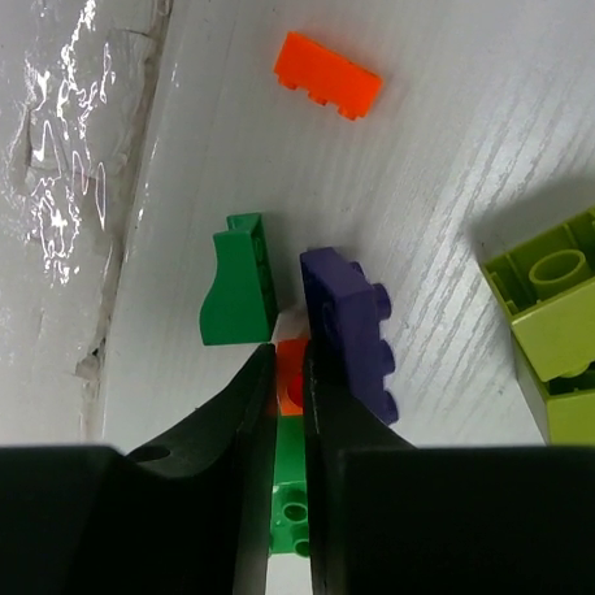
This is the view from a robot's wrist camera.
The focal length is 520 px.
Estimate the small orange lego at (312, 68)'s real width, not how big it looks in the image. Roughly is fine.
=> About 0.01 metres
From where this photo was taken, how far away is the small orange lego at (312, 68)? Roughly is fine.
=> About 0.12 metres
